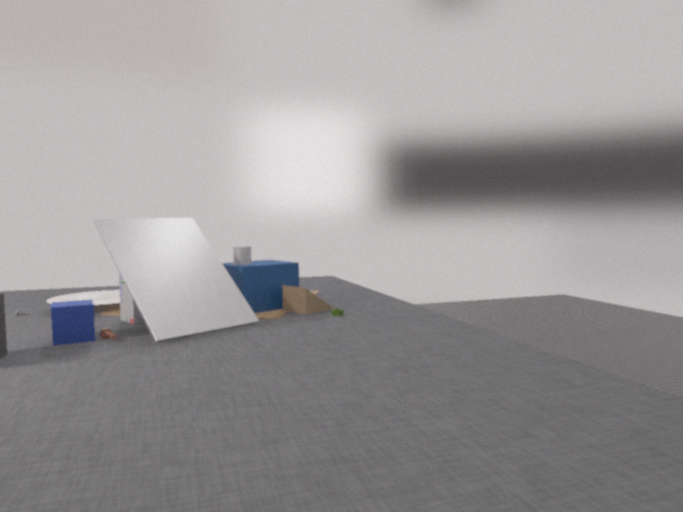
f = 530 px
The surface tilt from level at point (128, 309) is 90 deg.
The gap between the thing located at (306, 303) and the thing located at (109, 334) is 251 millimeters.
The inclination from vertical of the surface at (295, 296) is 0 deg.
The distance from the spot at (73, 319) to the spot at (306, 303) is 307 millimeters.
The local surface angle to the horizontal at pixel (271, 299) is 90 deg.
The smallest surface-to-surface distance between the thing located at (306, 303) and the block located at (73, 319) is 265 millimeters.
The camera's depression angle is 4 deg.
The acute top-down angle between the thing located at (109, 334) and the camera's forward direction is 43 deg.
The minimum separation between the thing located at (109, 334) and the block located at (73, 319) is 5 millimeters.
